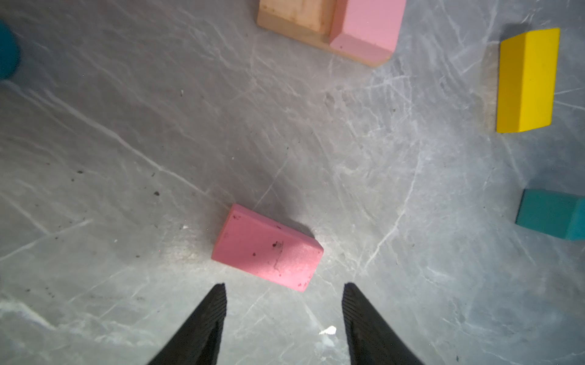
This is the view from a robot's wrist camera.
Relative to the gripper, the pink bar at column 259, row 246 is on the left.
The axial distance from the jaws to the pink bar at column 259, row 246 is 26 mm.
